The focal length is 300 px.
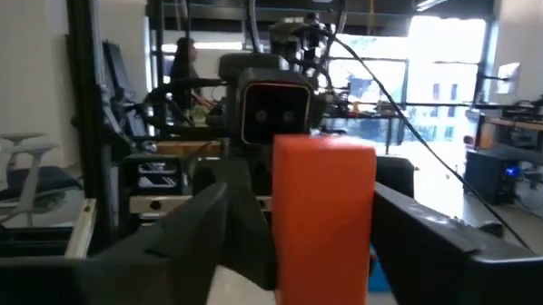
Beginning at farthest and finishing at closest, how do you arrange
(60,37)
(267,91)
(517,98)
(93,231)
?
(517,98), (60,37), (93,231), (267,91)

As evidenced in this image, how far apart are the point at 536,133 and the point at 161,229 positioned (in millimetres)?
4115

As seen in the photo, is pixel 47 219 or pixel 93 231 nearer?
pixel 93 231

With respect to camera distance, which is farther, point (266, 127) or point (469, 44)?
point (469, 44)

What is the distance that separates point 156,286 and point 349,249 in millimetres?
59

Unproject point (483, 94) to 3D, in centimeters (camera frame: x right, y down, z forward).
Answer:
(271.6, -73.8, 372.9)

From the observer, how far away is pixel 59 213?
2124mm

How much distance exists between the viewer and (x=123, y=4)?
10.222 ft

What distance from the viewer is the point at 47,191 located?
7.062ft

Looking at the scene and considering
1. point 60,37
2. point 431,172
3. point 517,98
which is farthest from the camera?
point 431,172

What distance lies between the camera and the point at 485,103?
3.610 meters

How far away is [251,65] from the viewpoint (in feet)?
0.772

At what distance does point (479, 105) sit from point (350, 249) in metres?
4.365

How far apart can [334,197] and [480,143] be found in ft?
14.227

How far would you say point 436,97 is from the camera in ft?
13.778

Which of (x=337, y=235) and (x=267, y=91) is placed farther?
(x=267, y=91)

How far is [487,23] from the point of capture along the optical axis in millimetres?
4016

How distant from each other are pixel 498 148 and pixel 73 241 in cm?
386.8

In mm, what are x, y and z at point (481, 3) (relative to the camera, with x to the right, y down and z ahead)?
(2948, -2092, 4058)

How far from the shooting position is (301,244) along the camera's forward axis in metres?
0.090

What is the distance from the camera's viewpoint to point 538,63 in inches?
128.70

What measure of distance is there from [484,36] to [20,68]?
5.527m

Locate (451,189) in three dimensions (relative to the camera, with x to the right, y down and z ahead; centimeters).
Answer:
(201.9, 41.1, 328.6)
